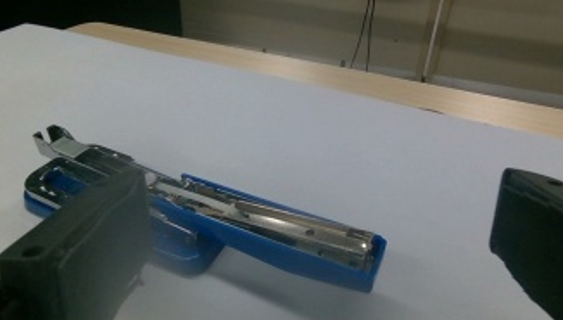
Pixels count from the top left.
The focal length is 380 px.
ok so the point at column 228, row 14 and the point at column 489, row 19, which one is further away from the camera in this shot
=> the point at column 228, row 14
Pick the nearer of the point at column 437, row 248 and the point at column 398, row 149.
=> the point at column 437, row 248
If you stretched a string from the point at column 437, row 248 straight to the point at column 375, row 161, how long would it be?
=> 0.080 m
